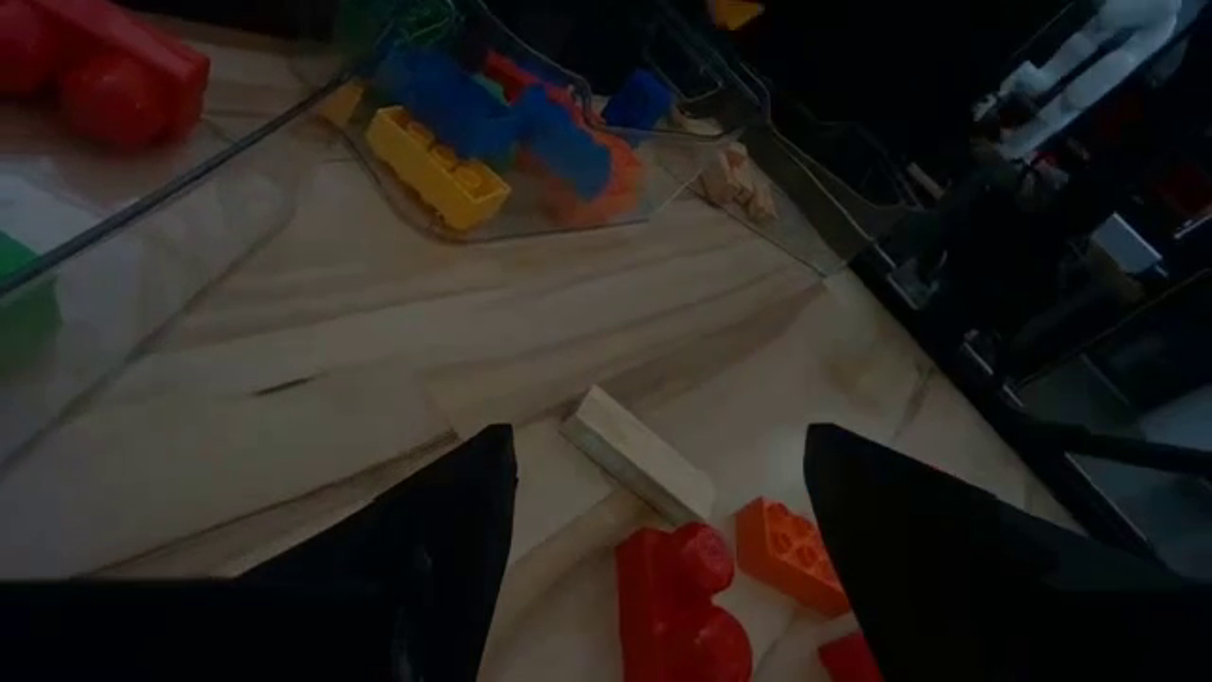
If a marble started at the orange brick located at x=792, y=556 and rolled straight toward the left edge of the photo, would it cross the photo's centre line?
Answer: yes
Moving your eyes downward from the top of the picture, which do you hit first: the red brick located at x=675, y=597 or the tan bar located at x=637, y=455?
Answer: the tan bar
